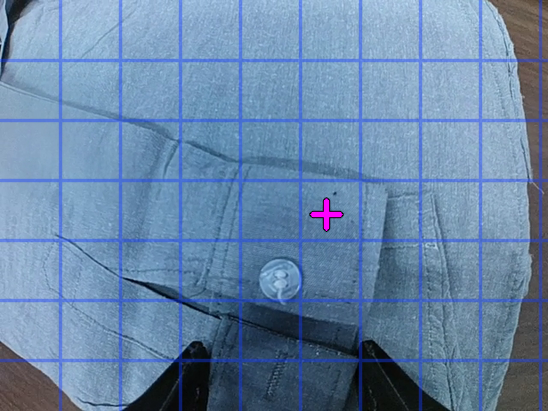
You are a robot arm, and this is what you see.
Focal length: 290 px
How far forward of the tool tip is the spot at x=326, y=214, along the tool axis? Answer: 2.0 cm
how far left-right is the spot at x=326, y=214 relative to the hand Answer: 1.4 cm right
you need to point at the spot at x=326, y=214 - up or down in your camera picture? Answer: up
